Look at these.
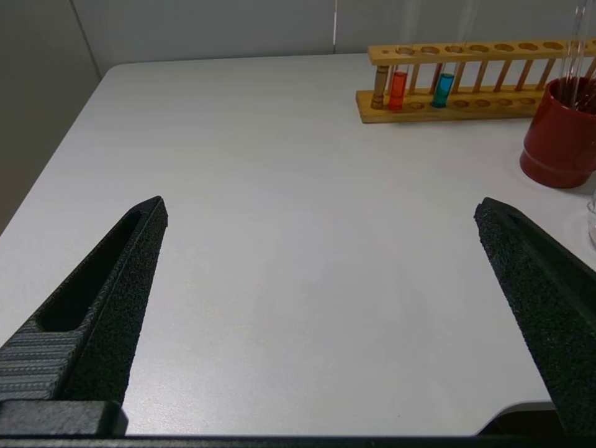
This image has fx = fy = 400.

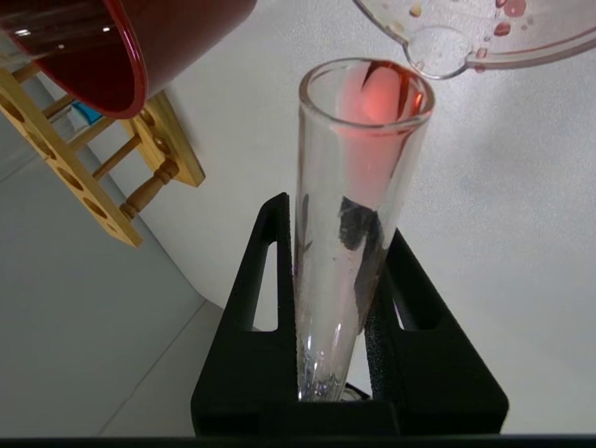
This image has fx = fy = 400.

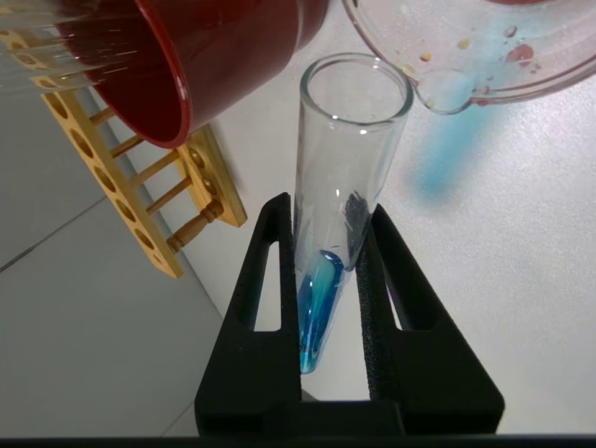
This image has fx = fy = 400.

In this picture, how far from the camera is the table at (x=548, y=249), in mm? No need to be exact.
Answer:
Roughly 187 millimetres.
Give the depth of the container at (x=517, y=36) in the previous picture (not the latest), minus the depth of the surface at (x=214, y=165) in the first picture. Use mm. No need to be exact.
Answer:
-357 millimetres.
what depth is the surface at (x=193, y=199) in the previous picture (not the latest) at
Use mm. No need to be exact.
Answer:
Roughly 419 millimetres.
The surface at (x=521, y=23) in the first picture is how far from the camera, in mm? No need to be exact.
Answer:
Roughly 651 millimetres.
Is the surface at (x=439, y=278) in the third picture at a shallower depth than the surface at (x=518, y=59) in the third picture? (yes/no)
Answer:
No.
